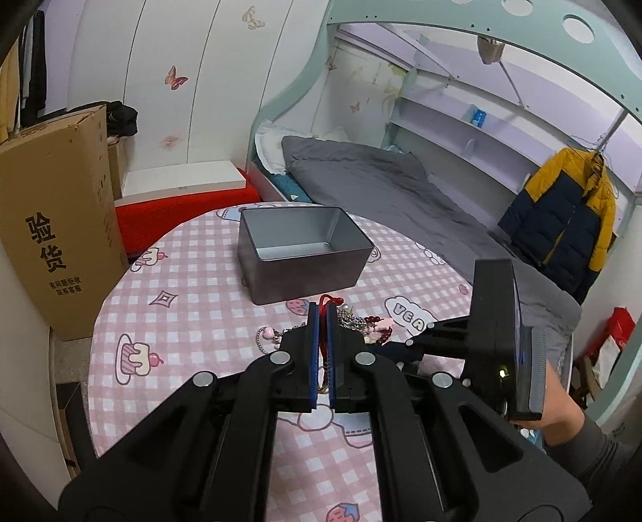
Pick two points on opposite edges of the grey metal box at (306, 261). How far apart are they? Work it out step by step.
Physical span ≈ 11.4 cm
Edge pixels: (297, 207), (313, 294)
Apparent span = sqrt((313 - 297)^2 + (294 - 207)^2) = 88 px
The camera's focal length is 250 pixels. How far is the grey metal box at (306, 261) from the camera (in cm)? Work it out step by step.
Depth = focal length * physical span / apparent span = 250 * 11.4 / 88 = 32.4 cm
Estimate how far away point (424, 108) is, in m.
1.58
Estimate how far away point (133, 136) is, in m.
0.91
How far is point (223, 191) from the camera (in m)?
1.11
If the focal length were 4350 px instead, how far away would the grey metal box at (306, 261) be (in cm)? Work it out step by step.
Depth = focal length * physical span / apparent span = 4350 * 11.4 / 88 = 563.5 cm
